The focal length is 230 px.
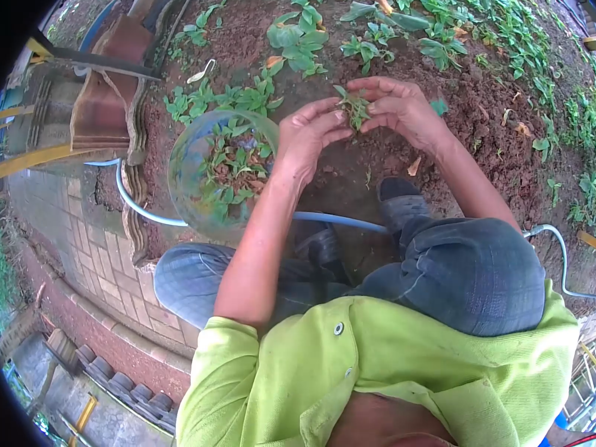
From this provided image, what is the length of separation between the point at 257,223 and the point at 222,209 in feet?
0.819

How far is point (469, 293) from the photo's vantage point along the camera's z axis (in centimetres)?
10.8

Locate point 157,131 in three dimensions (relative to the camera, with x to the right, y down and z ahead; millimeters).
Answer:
(-380, -243, 491)

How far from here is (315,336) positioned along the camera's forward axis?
0.694 feet

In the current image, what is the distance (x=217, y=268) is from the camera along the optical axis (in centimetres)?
31.0

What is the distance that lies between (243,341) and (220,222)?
305 millimetres

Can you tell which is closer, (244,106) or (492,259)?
(492,259)

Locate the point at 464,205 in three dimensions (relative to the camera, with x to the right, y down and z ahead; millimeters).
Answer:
(232, -28, 259)

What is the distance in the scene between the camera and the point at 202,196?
1.627 feet

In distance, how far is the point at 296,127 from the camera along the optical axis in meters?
0.275

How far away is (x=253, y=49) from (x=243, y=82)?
0.301 ft

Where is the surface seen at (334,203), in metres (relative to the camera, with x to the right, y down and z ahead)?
(0.081, -0.044, 0.503)

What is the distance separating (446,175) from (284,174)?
0.218 metres

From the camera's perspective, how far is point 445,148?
0.232 metres

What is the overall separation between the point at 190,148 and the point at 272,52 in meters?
0.274

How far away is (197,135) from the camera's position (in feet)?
1.400

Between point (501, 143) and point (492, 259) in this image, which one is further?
point (501, 143)

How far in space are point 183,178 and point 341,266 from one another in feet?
1.356

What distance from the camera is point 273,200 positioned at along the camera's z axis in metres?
0.272

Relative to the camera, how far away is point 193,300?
292mm
